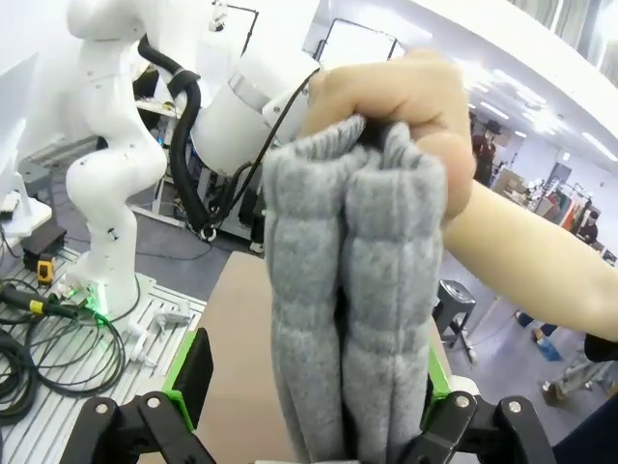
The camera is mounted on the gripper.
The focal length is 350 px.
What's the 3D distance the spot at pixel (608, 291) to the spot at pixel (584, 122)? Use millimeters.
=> 5737 mm.
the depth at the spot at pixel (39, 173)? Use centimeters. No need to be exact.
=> 168 cm.
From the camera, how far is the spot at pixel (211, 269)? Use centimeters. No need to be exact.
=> 227 cm.
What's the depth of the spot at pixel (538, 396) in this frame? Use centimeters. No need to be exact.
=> 211 cm.
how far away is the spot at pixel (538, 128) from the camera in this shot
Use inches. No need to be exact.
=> 206 in.
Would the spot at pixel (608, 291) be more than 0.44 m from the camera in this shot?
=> No.
